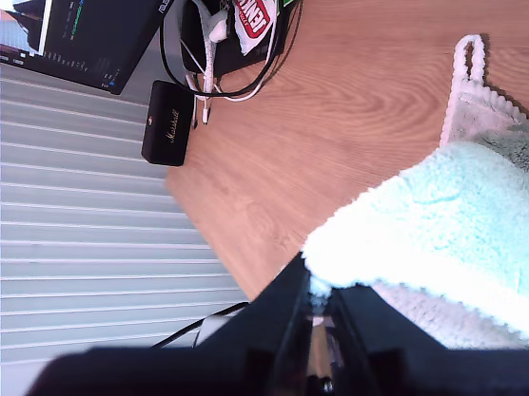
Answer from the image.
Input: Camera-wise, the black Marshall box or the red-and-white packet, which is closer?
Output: The red-and-white packet
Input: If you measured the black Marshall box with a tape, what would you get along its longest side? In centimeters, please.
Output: 15.7cm
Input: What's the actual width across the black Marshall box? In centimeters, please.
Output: 8.0cm
